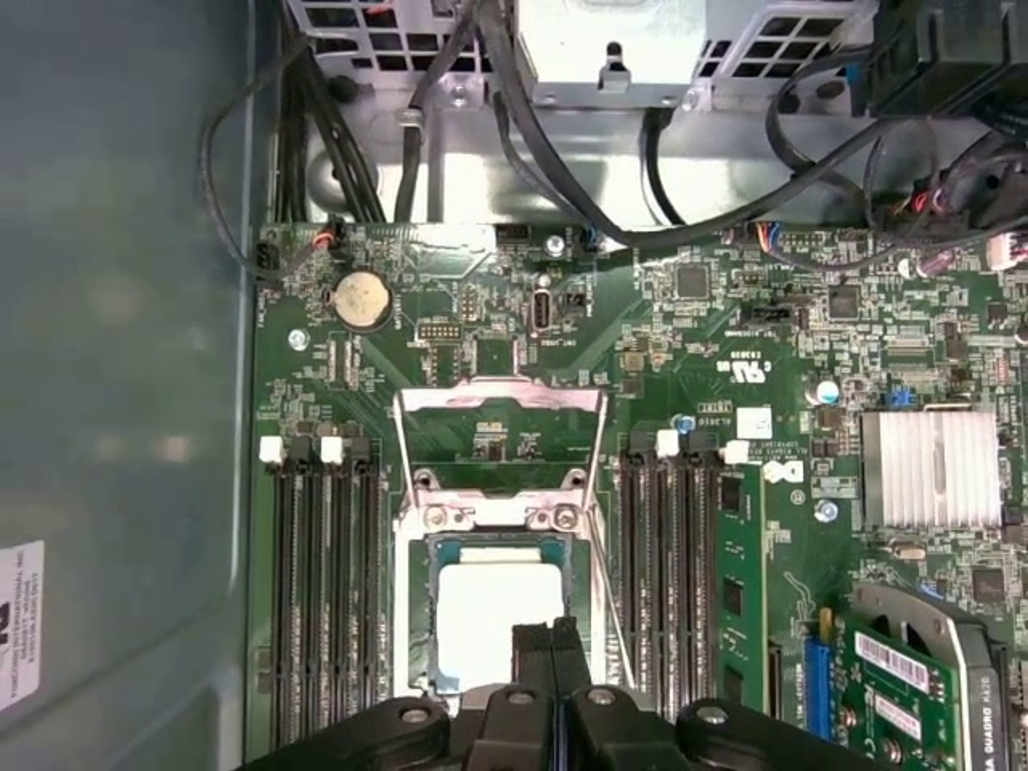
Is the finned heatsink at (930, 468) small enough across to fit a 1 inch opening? No
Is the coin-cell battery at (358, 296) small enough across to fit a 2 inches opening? Yes
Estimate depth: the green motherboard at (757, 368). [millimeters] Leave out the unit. 238
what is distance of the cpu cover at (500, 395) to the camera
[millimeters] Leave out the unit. 232
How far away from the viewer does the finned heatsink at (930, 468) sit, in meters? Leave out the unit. 0.228
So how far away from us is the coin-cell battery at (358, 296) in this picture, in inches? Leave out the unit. 9.0
